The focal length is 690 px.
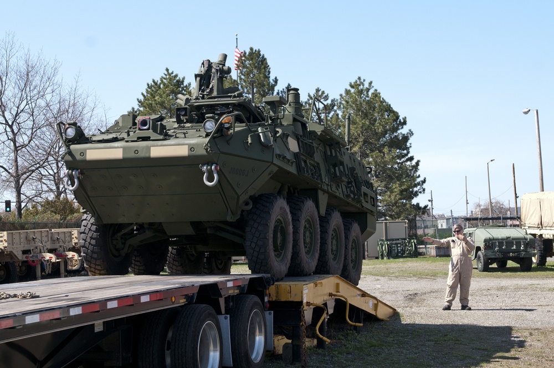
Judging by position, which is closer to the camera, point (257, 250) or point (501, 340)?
point (257, 250)

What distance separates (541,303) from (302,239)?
688cm

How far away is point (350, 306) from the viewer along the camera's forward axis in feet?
34.3

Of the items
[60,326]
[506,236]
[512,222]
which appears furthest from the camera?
[512,222]

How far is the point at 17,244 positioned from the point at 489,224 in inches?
1828

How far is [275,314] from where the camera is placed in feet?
25.5

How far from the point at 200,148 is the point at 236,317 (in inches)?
72.3

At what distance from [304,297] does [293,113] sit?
2.97m

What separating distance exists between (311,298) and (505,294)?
28.7 ft

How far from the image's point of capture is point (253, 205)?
8.10 m

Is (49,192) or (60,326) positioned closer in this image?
(60,326)

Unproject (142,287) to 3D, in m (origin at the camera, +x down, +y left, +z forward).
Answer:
(0.84, 1.10, 5.59)

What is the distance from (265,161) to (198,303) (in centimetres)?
238

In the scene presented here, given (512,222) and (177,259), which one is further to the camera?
(512,222)

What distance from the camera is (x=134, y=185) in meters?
7.76

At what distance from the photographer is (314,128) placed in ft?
33.2

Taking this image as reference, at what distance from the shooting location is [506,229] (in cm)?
2262

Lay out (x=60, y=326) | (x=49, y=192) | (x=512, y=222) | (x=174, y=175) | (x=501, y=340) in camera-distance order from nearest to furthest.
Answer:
(x=60, y=326) < (x=174, y=175) < (x=501, y=340) < (x=49, y=192) < (x=512, y=222)

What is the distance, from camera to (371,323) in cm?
1080

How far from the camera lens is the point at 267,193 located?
8539 millimetres

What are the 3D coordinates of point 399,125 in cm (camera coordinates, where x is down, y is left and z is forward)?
(-355, -745, 4175)

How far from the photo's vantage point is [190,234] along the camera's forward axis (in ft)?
28.9

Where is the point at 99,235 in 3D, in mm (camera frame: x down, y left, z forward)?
(636, 2181, 8453)
